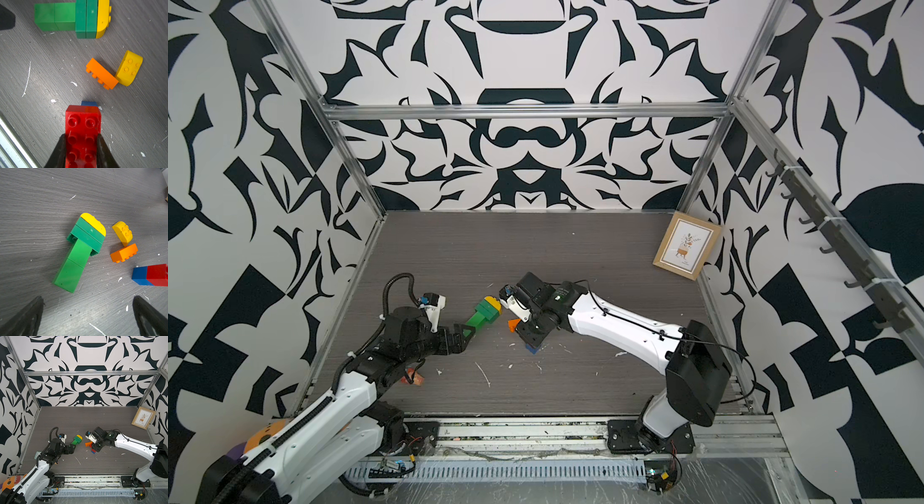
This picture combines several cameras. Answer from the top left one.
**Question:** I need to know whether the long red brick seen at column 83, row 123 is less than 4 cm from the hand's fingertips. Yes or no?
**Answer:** Yes.

